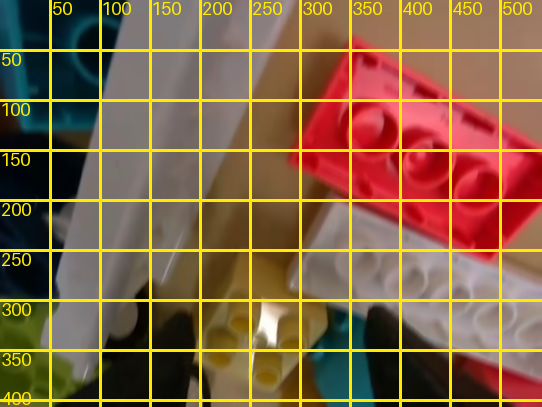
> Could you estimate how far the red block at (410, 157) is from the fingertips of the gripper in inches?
2.3 in
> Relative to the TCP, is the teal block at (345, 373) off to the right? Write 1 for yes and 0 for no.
1
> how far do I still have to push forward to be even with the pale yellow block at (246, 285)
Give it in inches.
0.3 in
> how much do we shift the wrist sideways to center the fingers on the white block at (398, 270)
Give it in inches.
right: 1.3 in
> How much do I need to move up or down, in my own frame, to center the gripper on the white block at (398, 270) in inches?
up: 0.6 in
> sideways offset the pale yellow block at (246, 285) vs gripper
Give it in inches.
left: 0.4 in
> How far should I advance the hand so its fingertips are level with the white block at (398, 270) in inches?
0.3 in
